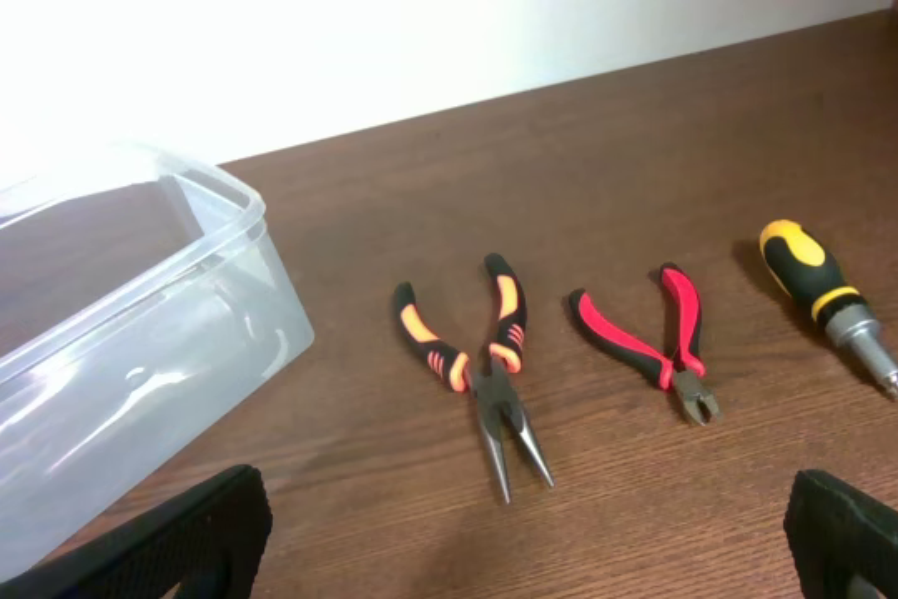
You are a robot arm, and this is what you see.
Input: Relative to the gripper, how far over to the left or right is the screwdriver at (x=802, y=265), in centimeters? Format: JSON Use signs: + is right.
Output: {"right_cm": 14.6}
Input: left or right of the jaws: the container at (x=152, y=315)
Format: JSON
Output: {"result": "left"}
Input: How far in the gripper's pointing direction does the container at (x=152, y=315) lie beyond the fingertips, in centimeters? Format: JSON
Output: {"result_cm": 14.0}
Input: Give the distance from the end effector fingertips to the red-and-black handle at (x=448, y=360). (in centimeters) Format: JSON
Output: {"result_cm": 19.4}
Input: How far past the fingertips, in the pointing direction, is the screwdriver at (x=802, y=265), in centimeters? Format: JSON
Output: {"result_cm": 19.6}
